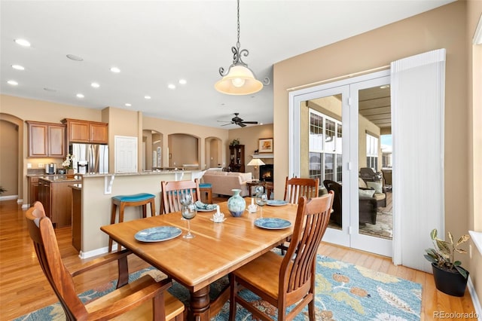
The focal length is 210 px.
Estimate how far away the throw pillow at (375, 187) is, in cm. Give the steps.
Edge pixels: (367, 186), (382, 186)
Real size ≈ 20.1 cm
Size in pixels = 382 − 367 = 15 px
Depth = focal length × real size ÷ size in pixels = 210 × 20.1 ÷ 15 = 281.4 cm
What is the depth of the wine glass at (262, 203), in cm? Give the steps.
Edge pixels: (258, 193), (262, 217)
Real size ≈ 23.0 cm
Size in pixels = √((262 − 258)² + (217 − 193)²) = 24 px
Depth = focal length × real size ÷ size in pixels = 210 × 23.0 ÷ 24 = 201.2 cm
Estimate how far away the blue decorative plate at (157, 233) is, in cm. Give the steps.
Edge pixels: (134, 237), (182, 231)
Real size ≈ 30.9 cm
Size in pixels = √((182 − 134)² + (237 − 231)²) = 48 px
Depth = focal length × real size ÷ size in pixels = 210 × 30.9 ÷ 48 = 135.2 cm
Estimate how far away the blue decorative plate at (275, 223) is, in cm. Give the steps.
Edge pixels: (254, 223), (291, 223)
Real size ≈ 27.7 cm
Size in pixels = 291 − 254 = 37 px
Depth = focal length × real size ÷ size in pixels = 210 × 27.7 ÷ 37 = 157.2 cm
